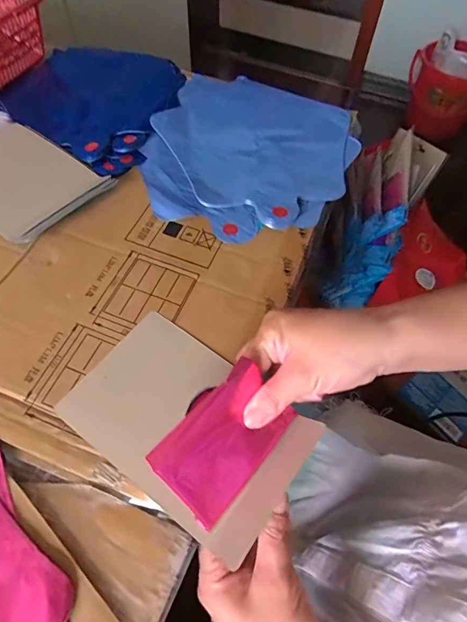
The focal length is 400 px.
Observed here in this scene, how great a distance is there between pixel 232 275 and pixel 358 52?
7.364 ft

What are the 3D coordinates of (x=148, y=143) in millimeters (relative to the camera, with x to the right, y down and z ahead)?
(-100, -196, 467)

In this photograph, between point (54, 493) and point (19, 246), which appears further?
point (19, 246)

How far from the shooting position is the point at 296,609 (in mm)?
250

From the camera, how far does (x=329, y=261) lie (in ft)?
2.09

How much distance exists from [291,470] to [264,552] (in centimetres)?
5.7

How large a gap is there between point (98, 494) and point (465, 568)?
23.7cm

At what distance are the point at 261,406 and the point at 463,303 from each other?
158mm

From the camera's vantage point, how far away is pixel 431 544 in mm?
282

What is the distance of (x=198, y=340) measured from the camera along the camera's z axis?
34.4cm

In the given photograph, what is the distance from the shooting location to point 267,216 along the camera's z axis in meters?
0.41

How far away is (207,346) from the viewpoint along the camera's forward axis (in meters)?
0.34

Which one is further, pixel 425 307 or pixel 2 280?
pixel 2 280

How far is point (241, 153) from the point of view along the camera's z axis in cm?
47.4

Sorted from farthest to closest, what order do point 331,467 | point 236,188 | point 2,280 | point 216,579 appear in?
point 331,467 > point 236,188 > point 2,280 > point 216,579

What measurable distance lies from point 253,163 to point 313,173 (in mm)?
69

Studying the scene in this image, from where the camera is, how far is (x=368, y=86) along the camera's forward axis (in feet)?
6.67

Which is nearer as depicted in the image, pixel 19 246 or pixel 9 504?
pixel 9 504

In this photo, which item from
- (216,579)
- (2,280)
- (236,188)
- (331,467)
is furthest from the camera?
(331,467)

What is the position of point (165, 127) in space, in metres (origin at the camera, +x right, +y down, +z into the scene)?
(-0.082, -0.222, 0.482)

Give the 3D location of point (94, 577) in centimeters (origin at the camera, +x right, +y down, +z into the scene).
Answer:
(-8.8, 16.8, 25.5)

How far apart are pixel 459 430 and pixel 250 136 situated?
54.7 centimetres

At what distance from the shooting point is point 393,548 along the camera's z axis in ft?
1.01
